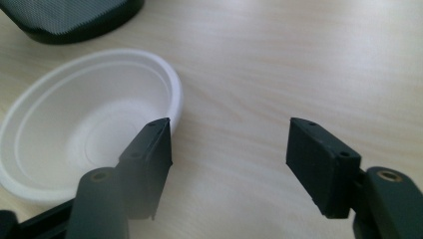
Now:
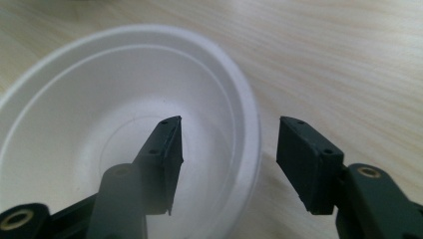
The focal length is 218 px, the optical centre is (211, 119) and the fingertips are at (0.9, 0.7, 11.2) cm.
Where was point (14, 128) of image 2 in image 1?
[19, 134]
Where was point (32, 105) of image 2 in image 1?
[30, 115]
